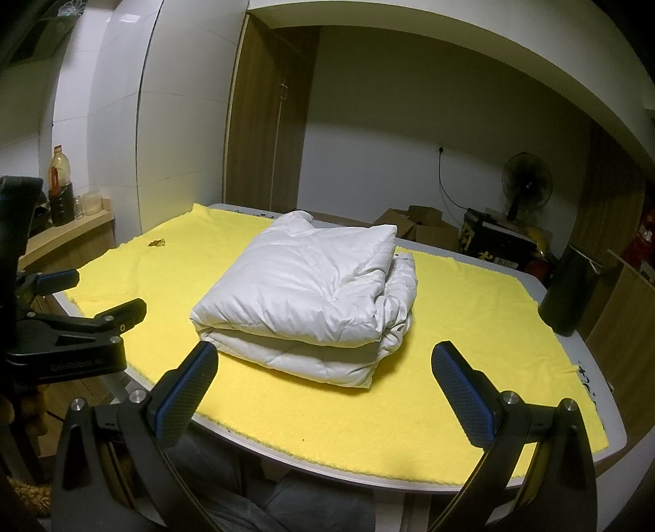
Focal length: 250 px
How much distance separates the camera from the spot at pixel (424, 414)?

Approximately 300 mm.

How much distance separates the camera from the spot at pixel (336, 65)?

Approximately 1684 mm.

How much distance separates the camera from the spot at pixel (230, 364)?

Approximately 330 mm.

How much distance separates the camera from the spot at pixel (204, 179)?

Approximately 1045 mm.

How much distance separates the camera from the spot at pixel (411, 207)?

Approximately 2023 mm.

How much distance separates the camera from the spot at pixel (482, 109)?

Approximately 1530 mm.

